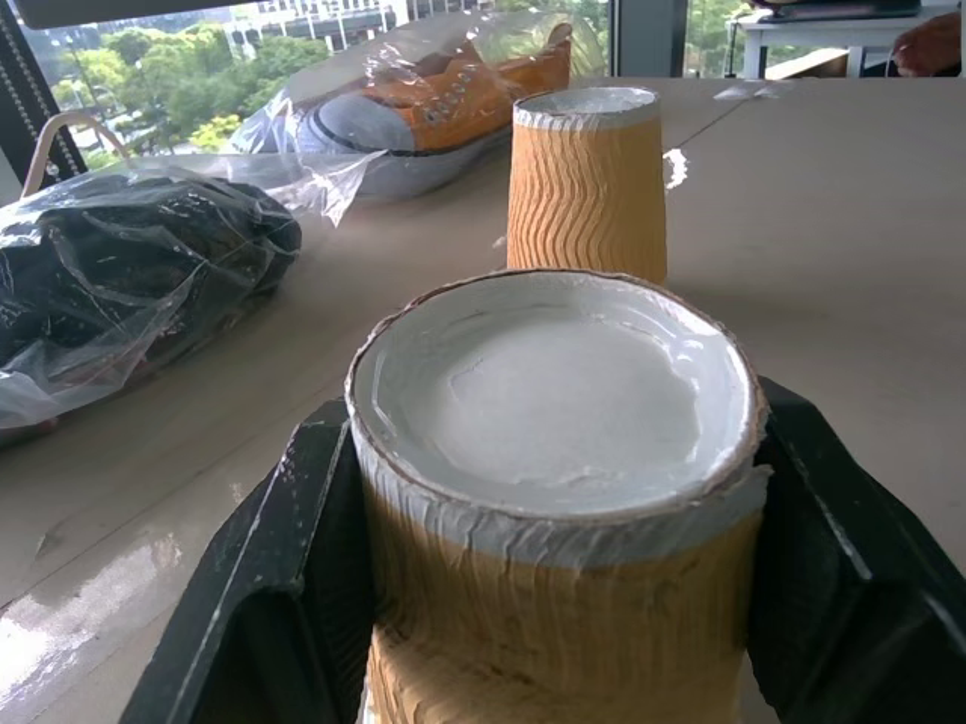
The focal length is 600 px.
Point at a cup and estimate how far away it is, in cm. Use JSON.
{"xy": [557, 498], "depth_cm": 6.1}
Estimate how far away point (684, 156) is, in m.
0.404
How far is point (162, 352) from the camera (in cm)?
22.0
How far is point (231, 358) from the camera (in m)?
0.240
